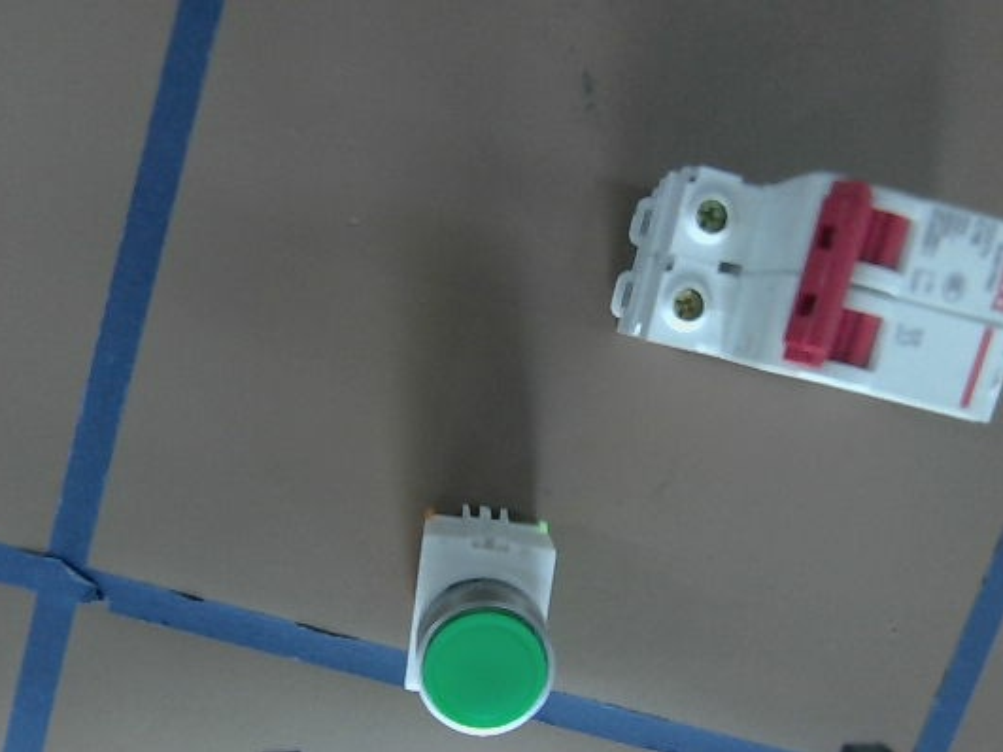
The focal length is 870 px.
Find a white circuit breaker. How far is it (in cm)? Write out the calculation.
Position in the image: (824, 278)
Edge pixels: (802, 377), (851, 181)
Size in pixels = sqrt((851 - 802)^2 + (377 - 181)^2) = 202 px
True size: about 3.4 cm
Depth = focal length * true size / size in pixels = 870 * 3.4 / 202 = 14.6 cm
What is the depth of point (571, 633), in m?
0.231
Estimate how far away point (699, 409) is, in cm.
22.3
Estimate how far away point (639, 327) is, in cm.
18.5
